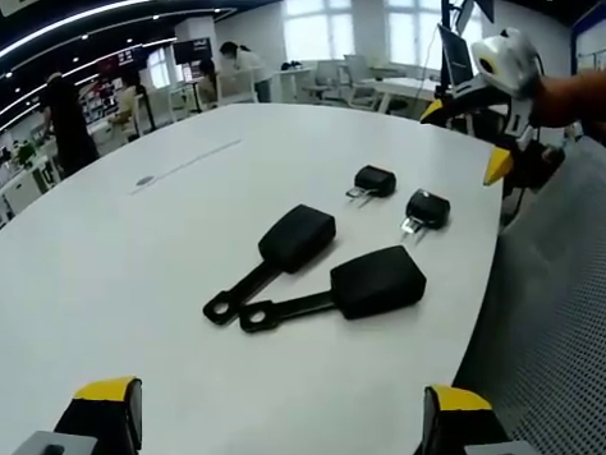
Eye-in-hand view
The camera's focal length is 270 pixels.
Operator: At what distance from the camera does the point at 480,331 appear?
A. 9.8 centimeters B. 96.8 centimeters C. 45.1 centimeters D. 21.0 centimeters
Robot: D
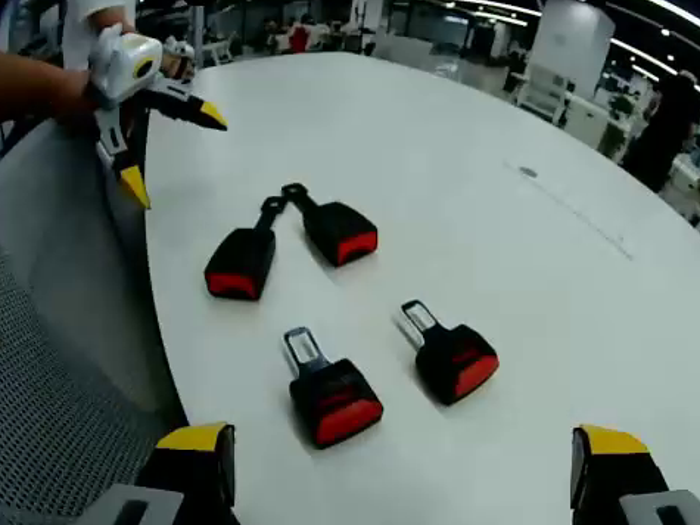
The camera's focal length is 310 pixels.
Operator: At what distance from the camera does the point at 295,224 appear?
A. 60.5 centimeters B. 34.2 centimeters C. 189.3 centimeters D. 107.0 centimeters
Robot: B
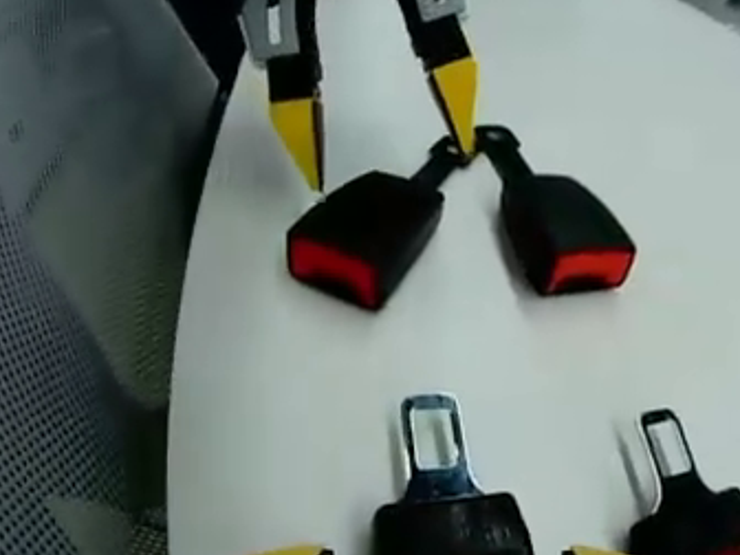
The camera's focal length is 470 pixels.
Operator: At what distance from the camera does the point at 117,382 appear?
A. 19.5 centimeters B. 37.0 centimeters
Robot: A
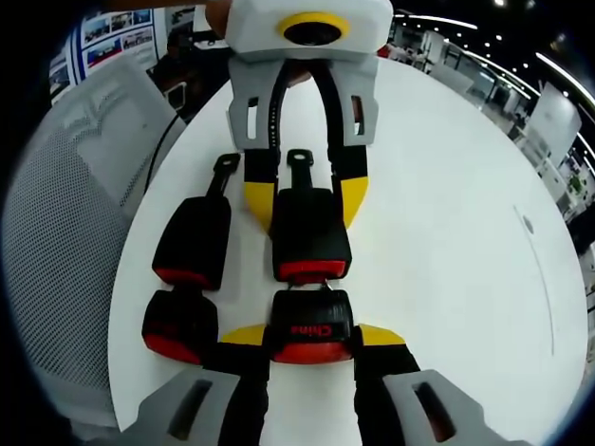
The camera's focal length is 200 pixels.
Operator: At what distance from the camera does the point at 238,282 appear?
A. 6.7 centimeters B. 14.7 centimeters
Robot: B
